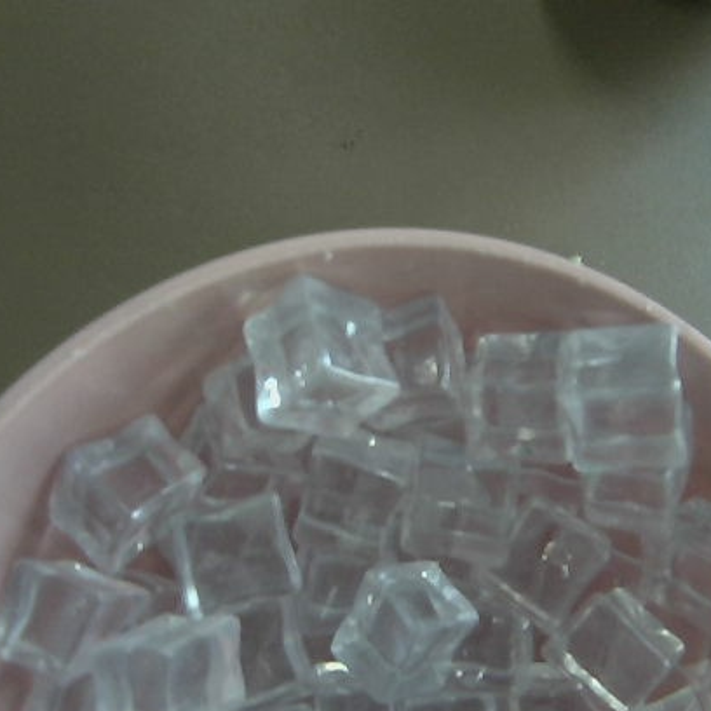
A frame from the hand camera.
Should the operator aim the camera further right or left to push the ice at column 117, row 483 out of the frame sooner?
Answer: right
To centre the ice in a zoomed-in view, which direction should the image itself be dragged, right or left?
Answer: right
